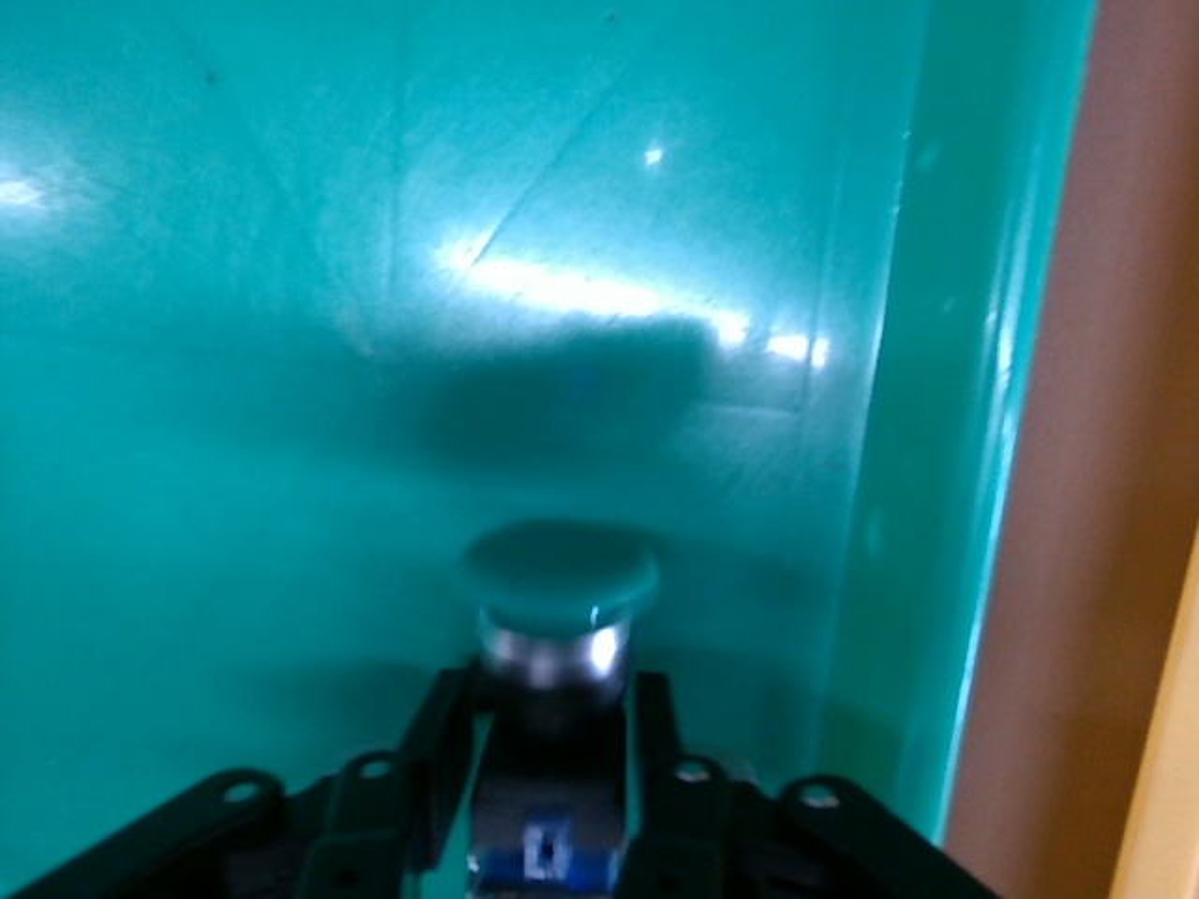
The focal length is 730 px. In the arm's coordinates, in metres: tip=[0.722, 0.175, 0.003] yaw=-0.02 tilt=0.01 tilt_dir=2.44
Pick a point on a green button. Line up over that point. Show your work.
Green button: at (561, 600)
Where the gripper would land: (556, 716)
Error right in the image ≈ 0.003 m
Error up in the image ≈ 0.035 m
Image right, in the arm's axes = (cos(yaw), sin(yaw)) = (cos(-0.02), sin(-0.02)) = (1.000, -0.020)
Image up, in the arm's axes = (-sin(yaw), cos(yaw)) = (0.020, 1.000)
Move = error right * image right + error up * image up = 0.003 * (1.000, -0.020) + 0.035 * (0.020, 1.000) = (0.004, 0.035) m
New position = tip + move = (0.722, 0.175) + (0.004, 0.035) = (0.726, 0.210) m
Distance to move = sqrt(0.004^2 + 0.035^2) = 0.035 m
Lined up already (within 0.02 m)? 0.035 >= 0.02, so no
